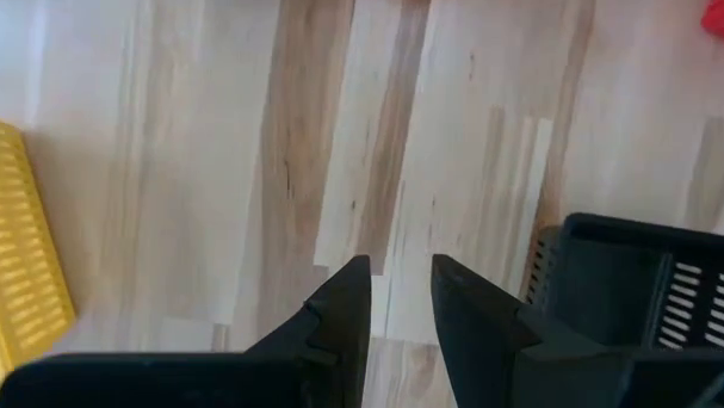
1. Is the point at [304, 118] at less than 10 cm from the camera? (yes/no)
no
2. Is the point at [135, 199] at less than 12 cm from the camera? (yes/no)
no
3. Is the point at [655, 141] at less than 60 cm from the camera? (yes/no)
yes
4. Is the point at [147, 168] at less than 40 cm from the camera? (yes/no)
yes
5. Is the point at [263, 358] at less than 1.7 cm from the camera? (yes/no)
no
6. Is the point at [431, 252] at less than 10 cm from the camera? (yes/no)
no
